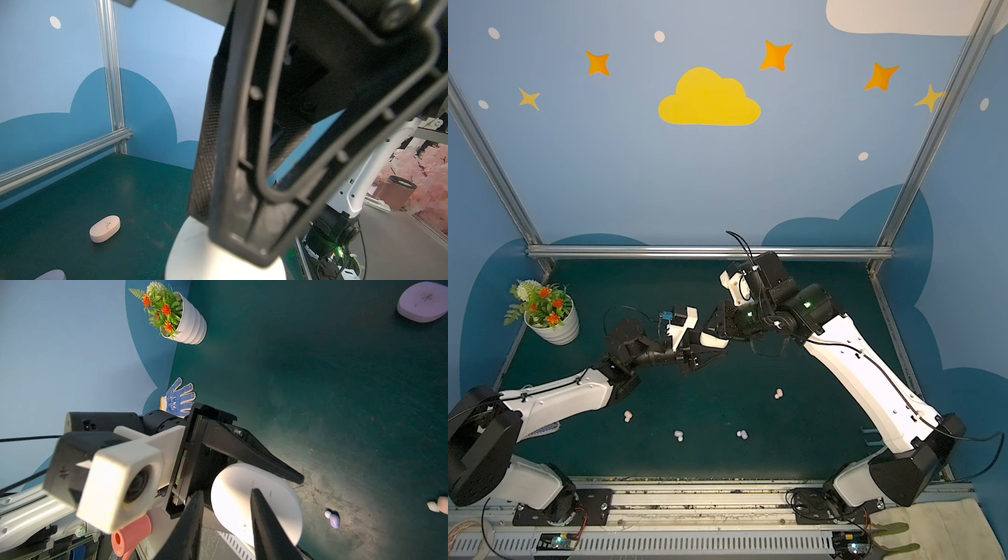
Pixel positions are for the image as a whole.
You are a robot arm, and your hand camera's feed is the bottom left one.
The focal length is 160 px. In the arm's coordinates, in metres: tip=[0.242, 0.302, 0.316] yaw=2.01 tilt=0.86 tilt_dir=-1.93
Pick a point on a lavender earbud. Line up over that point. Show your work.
Lavender earbud: at (334, 518)
Spot straight below the gripper: (234, 491)
Gap right in the picture ≈ 0.029 m
Gap up in the picture ≈ -0.122 m
Picture right, in the arm's axes = (cos(yaw), sin(yaw)) = (cos(2.01), sin(2.01)) = (-0.425, 0.905)
Picture up, in the arm's axes = (-sin(yaw), cos(yaw)) = (-0.905, -0.425)
Move = gap right × picture right + gap up × picture up = 0.029 × (-0.425, 0.905) + (-0.122) × (-0.905, -0.425) = (0.098, 0.078) m
Goal = tip + move = (0.242, 0.302) + (0.098, 0.078) = (0.340, 0.380) m
Length of the move = √(0.098² + 0.078²) = 0.125 m
Lined up before moving (within 0.02 m)? 0.125 ≥ 0.02, so no
